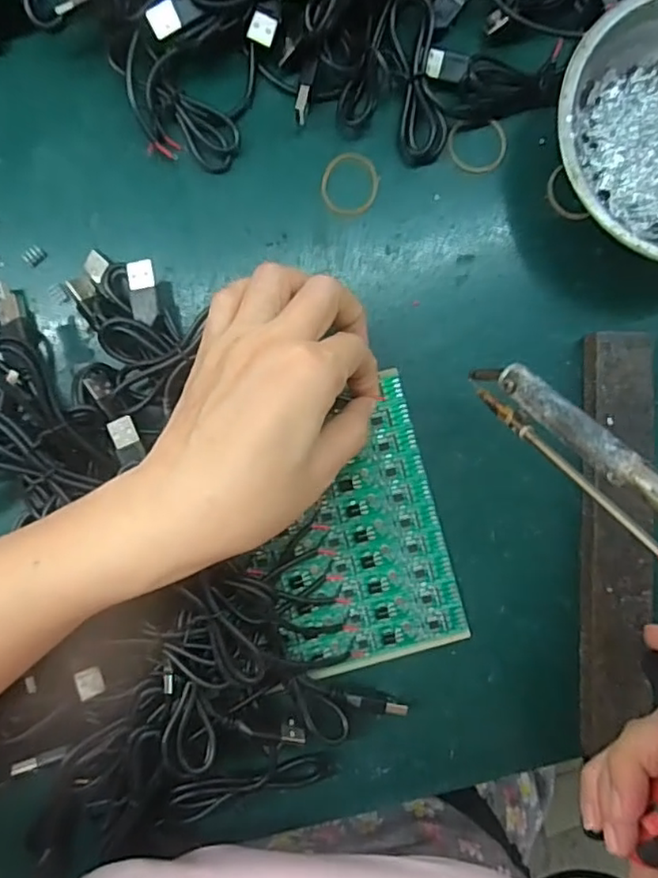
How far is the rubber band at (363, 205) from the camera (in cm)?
30.9
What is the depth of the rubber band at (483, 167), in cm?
30.9
